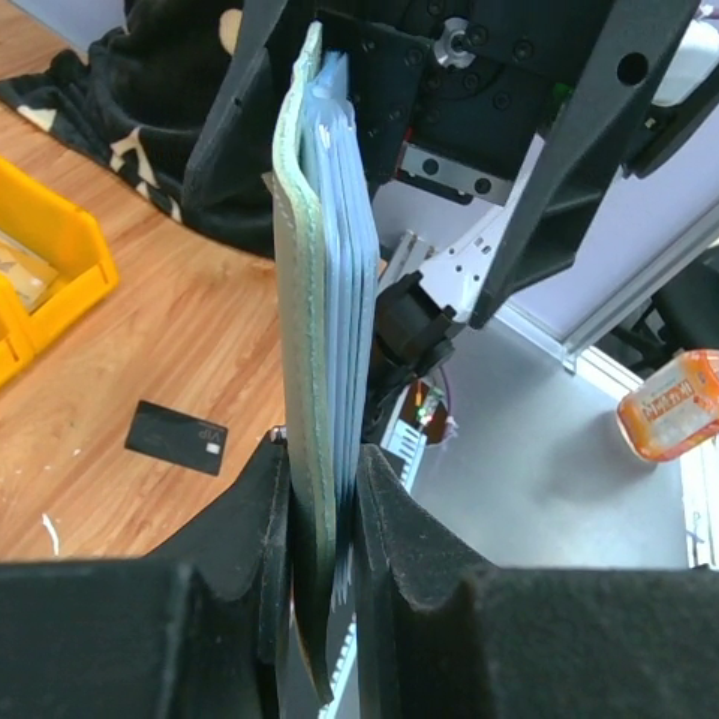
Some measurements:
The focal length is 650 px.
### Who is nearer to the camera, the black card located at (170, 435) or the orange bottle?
the black card

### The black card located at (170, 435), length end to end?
8 cm

